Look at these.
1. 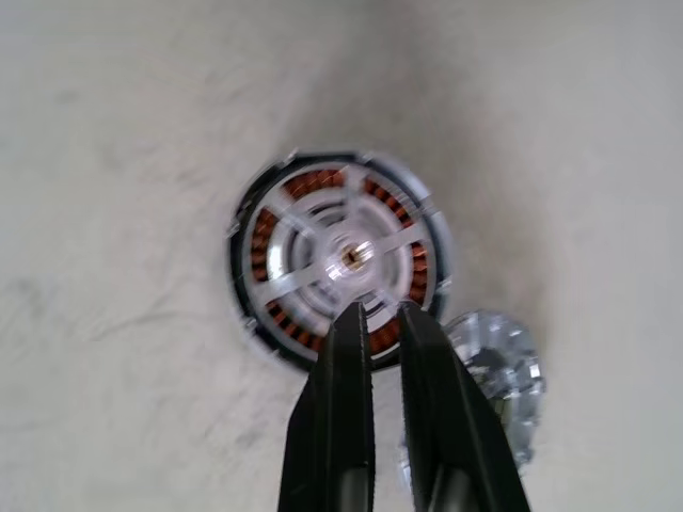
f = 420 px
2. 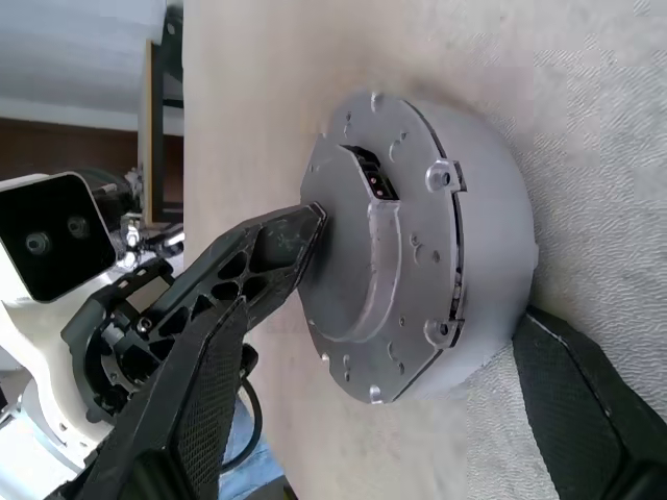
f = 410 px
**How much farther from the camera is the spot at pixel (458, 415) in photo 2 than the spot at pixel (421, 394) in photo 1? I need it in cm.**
5.0 centimeters

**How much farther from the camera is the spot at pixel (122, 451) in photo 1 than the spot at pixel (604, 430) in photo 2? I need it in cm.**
6.9 centimeters

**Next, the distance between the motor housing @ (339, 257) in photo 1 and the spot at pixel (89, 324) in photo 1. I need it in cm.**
Roughly 8.7 centimeters

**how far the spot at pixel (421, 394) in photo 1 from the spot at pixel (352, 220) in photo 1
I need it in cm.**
Roughly 9.5 centimeters

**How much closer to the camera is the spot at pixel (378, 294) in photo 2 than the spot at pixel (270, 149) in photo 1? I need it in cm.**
7.0 centimeters

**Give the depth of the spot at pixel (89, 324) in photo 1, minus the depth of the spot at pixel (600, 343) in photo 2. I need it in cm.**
4.9 centimeters

